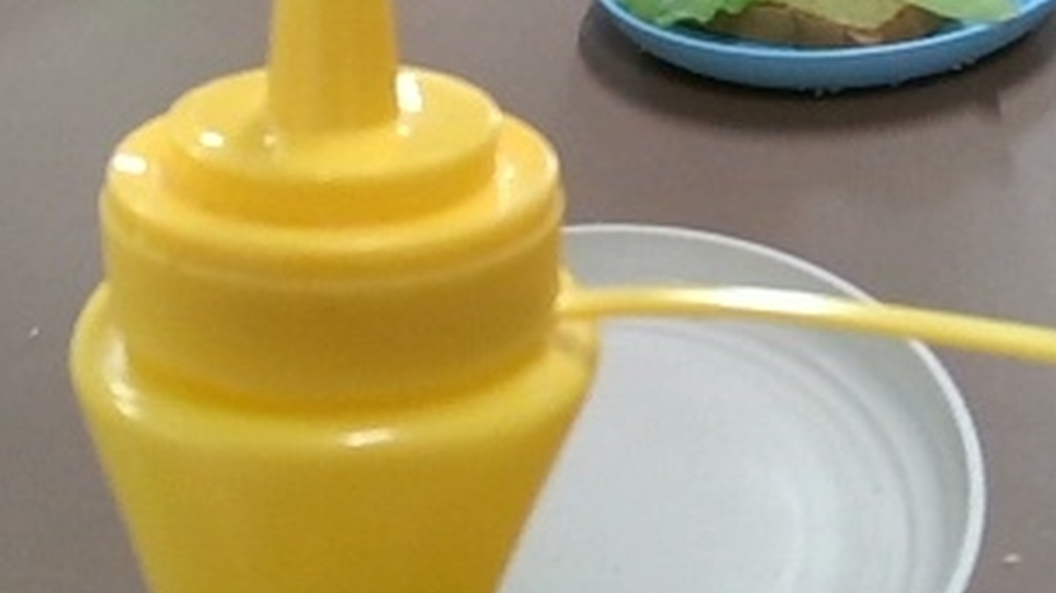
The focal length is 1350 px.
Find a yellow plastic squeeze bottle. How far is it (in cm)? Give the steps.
Position in the image: (332, 374)
Endpoints: (80, 316), (545, 476)
Size in the image = √((545 − 80)² + (476 − 316)²) = 492 px
Actual size ≈ 3.9 cm
Distance from the camera = focal length × actual size ÷ size in the image = 1350 × 3.9 ÷ 492 = 10.7 cm
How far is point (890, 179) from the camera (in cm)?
45.5
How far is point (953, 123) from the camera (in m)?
0.48
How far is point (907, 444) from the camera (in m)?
0.33
